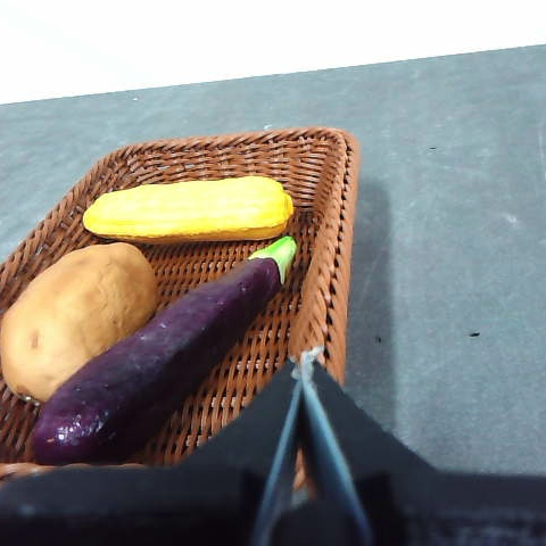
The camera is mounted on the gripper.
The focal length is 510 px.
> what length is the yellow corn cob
5.2 inches.
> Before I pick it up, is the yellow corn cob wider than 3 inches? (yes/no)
No.
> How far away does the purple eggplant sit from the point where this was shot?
8.0 inches.
